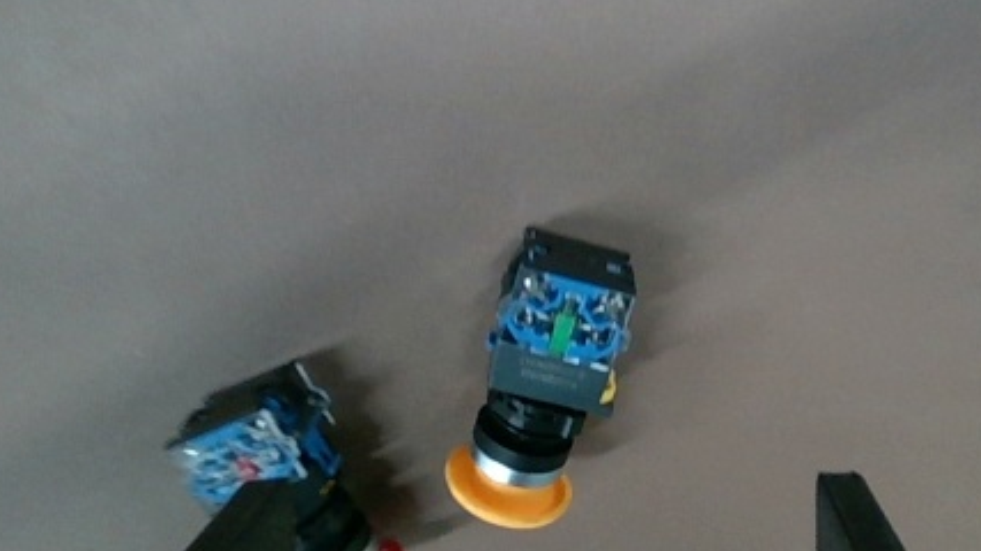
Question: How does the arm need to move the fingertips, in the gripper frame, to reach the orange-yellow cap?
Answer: Left 1.7 cm, down 4.7 cm, forward 8.4 cm

